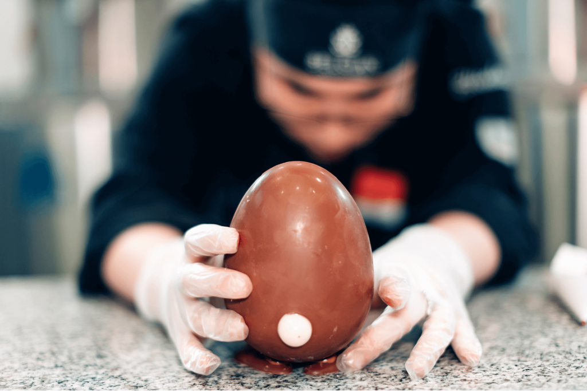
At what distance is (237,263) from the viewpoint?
42cm

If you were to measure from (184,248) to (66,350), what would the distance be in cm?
22

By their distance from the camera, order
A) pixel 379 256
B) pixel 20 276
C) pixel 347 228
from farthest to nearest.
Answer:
pixel 20 276 → pixel 379 256 → pixel 347 228

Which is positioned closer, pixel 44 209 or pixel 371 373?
pixel 371 373

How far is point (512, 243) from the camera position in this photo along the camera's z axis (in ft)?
2.63

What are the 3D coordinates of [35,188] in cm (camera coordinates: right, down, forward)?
(-94, -3, 162)

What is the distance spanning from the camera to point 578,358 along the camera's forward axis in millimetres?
460

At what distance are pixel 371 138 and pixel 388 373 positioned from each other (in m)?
0.59

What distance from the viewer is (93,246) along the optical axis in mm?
773

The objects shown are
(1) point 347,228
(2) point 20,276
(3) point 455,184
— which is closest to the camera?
(1) point 347,228

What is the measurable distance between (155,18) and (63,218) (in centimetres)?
86

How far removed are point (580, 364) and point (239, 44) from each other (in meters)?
0.84

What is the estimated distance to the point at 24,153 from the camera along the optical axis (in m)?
1.63

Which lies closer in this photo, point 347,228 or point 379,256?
point 347,228

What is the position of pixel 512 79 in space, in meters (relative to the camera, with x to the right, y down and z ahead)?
(0.74, -0.39, 1.49)

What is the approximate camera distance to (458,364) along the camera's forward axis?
1.50ft

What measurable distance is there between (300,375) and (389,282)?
127mm

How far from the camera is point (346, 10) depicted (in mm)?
808

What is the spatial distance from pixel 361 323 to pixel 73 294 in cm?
64

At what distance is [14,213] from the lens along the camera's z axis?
163cm

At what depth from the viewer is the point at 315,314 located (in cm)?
39

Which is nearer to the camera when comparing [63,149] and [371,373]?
[371,373]

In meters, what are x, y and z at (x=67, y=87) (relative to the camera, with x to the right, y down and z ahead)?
(-0.89, -0.43, 1.76)
